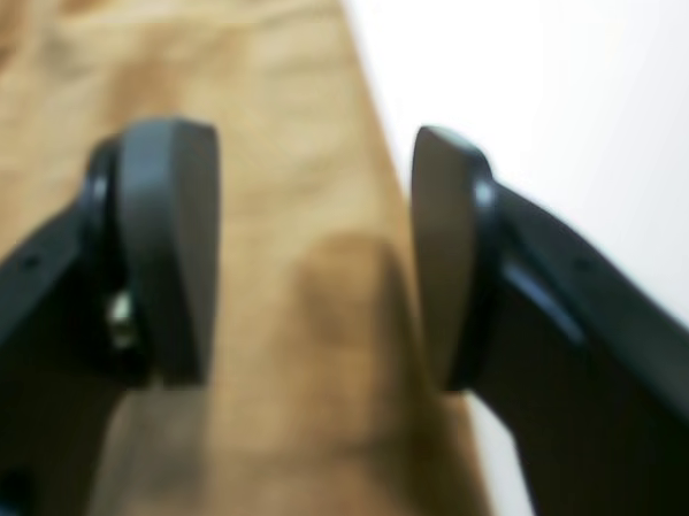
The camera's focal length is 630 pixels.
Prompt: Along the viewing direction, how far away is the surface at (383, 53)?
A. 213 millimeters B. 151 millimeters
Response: B

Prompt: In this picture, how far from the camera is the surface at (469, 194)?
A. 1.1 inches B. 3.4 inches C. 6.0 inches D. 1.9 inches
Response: B

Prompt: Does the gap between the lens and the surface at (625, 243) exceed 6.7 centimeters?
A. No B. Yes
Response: B

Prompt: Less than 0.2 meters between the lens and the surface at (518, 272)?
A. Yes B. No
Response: A

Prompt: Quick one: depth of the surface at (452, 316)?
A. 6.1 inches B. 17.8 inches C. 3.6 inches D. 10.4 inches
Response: C

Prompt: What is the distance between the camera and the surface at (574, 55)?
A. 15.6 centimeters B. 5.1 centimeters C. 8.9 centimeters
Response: A

